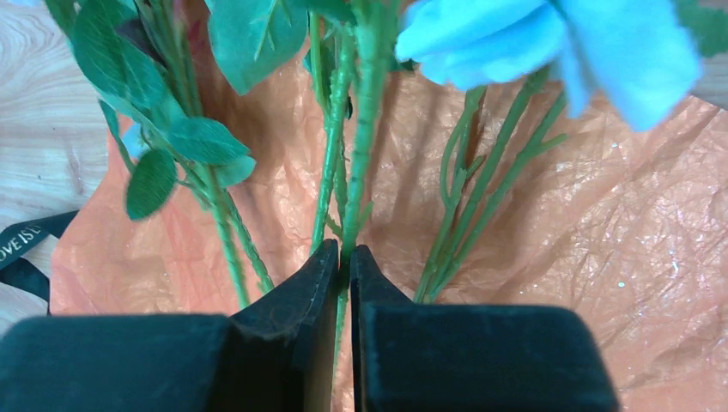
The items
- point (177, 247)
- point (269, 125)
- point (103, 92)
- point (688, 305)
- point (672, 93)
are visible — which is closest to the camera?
point (672, 93)

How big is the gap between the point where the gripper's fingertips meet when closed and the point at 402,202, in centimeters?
3.0

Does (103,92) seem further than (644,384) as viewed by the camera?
Yes

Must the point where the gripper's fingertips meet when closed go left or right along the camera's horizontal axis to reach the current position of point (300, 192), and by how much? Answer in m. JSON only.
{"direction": "left", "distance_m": 0.023}

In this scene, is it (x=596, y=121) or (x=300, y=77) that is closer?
(x=596, y=121)

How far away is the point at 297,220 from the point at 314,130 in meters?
0.04

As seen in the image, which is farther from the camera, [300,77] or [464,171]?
[300,77]

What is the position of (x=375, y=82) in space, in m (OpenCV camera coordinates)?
(0.005, -0.037, 0.112)

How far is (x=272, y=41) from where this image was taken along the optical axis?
0.12 m

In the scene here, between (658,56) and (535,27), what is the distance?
24mm

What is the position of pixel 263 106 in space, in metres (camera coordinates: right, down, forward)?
(-0.046, -0.047, 0.176)

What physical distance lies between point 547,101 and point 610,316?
2.97 inches

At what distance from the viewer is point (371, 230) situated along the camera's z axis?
0.524ft

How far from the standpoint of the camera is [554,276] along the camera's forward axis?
130 millimetres

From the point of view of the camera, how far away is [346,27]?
0.11m

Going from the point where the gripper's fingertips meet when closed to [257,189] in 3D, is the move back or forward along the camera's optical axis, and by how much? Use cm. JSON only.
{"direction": "forward", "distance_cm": 3.7}

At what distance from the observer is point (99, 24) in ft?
0.46

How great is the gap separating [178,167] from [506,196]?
133 millimetres

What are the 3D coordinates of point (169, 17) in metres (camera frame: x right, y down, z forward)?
(-0.082, -0.080, 0.157)

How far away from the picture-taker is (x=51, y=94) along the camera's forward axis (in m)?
0.26

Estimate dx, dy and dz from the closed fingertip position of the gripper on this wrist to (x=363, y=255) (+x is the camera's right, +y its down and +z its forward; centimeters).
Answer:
(0.7, -0.1, -2.6)

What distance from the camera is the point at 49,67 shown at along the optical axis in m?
0.26

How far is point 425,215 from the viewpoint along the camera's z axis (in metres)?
0.15

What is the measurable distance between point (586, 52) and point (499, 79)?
0.72 inches

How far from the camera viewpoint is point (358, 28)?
105 mm

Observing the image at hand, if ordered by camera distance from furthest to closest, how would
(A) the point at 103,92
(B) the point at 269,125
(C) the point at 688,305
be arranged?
(B) the point at 269,125, (A) the point at 103,92, (C) the point at 688,305
